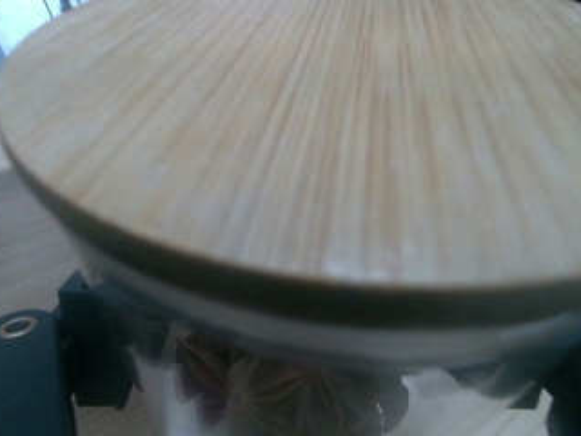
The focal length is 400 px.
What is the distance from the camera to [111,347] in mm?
79

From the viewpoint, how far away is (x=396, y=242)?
4.8cm

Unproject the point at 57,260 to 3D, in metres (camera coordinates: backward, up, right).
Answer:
(-0.161, -0.018, -0.101)

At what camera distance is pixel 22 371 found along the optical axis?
58 millimetres

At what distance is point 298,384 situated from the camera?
0.222 ft

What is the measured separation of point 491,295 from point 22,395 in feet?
0.21

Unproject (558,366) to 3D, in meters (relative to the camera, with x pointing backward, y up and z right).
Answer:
(-0.074, -0.026, 0.047)

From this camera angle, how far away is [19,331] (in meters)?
0.07

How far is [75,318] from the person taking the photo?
76 mm

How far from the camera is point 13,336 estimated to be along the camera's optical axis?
0.212 feet

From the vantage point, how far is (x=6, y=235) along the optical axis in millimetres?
172

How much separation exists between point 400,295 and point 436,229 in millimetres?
10

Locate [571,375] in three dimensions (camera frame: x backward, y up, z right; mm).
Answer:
(-70, -26, 47)

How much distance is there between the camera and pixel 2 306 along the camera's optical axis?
5.54 inches
